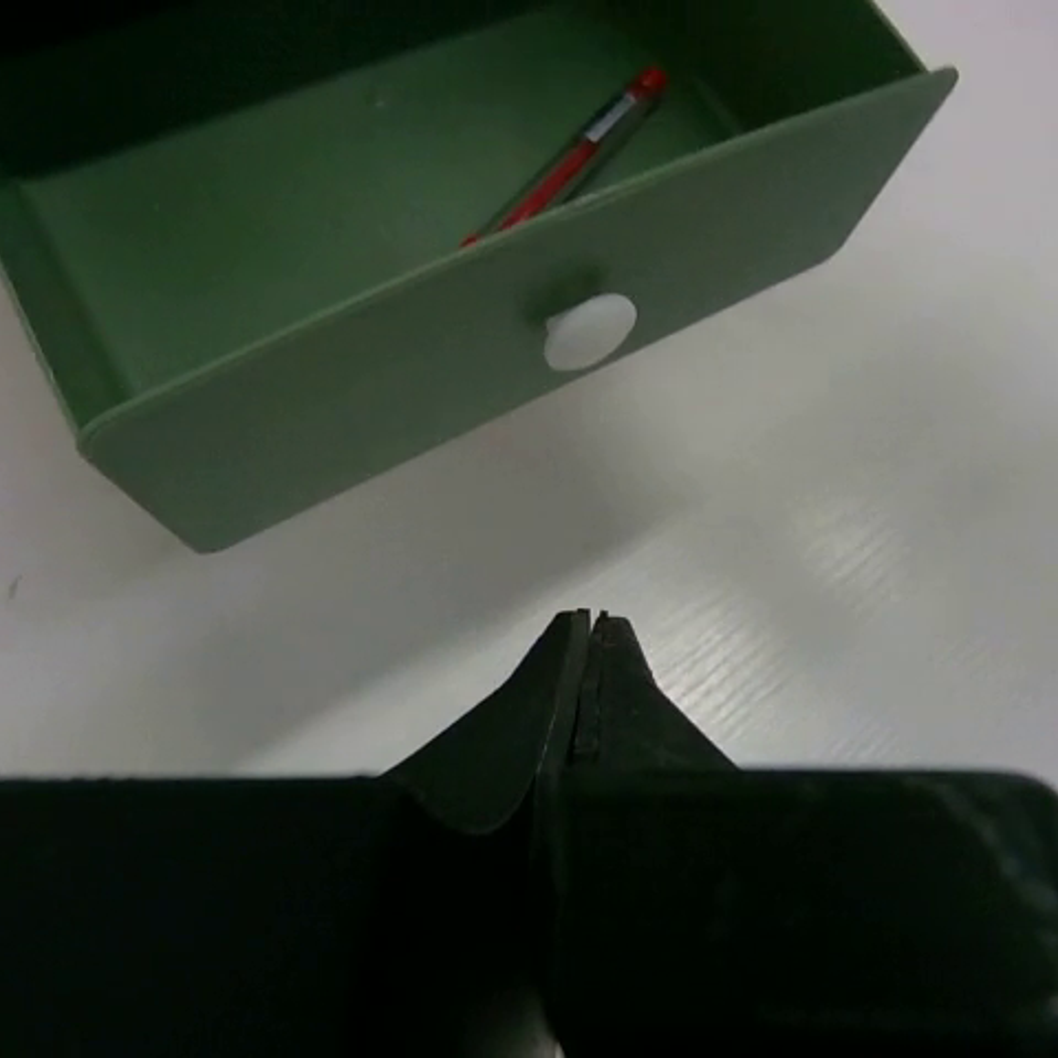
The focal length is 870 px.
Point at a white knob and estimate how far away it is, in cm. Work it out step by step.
Position in the image: (589, 331)
Opposite edges: (544, 356), (635, 311)
Size in the image = sqrt((635 - 544)**2 + (356 - 311)**2) = 102 px
True size ~ 2.1 cm
Distance = focal length * true size / size in the image = 870 * 2.1 / 102 = 17.9 cm
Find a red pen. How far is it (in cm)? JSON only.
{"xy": [613, 122], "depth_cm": 23.1}
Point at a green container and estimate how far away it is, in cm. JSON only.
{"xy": [228, 192], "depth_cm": 21.4}
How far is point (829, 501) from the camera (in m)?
0.37
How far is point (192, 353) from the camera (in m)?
0.20
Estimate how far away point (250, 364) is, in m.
0.14
